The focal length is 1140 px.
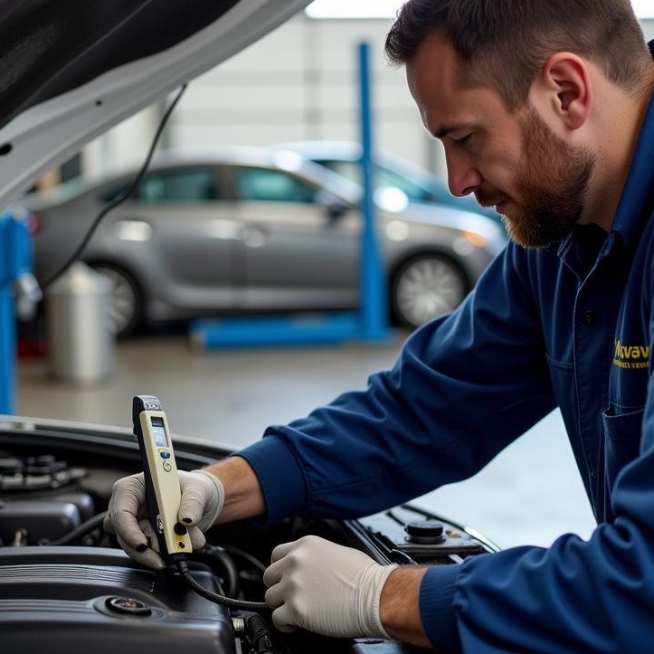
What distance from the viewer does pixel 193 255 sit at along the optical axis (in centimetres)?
754

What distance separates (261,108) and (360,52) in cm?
615

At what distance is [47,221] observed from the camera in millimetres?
7332

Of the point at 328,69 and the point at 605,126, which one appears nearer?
the point at 605,126

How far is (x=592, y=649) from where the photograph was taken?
1.02 m

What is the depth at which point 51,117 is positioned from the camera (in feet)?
5.39

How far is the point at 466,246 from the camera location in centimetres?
767

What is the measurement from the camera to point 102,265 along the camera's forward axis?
24.6 ft

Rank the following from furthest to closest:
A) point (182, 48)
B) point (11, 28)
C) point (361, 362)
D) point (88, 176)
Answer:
point (88, 176)
point (361, 362)
point (182, 48)
point (11, 28)

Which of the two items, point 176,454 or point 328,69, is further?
point 328,69

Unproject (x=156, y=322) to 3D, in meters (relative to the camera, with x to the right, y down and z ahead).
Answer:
(-1.19, -0.03, 8.00)

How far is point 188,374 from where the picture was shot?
6689 millimetres

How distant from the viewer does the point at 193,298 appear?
302 inches

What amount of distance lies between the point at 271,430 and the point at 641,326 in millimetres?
624

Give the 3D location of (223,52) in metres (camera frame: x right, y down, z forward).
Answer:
(-0.15, -0.40, 1.68)

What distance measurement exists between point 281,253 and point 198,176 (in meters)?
0.75

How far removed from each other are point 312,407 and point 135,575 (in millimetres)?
4159

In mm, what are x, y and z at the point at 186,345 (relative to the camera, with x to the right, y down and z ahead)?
(-977, 126, 7967)

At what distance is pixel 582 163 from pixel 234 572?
700 mm

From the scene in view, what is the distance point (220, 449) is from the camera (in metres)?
1.92

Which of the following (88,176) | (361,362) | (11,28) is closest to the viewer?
(11,28)

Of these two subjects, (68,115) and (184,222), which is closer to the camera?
(68,115)

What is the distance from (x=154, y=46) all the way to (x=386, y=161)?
7552mm
